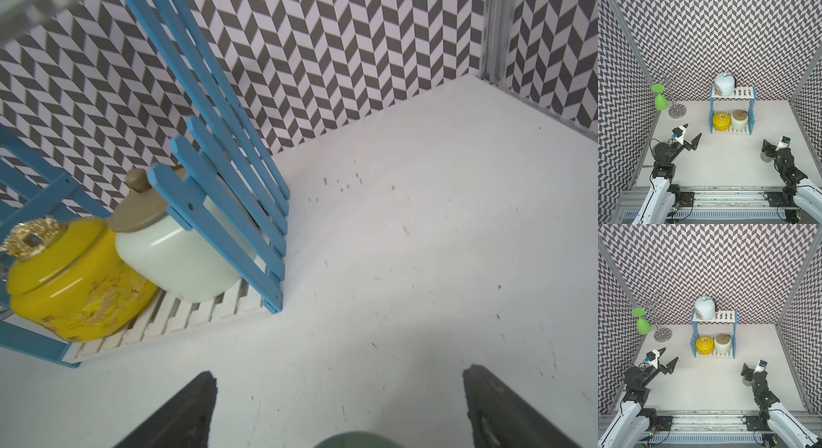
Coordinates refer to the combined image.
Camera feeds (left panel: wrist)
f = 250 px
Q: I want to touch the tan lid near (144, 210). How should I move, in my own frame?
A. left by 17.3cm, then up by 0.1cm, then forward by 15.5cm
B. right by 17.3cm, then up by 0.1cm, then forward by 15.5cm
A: A
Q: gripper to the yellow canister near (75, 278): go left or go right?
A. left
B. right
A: A
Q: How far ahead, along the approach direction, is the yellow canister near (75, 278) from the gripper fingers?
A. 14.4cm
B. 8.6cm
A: A
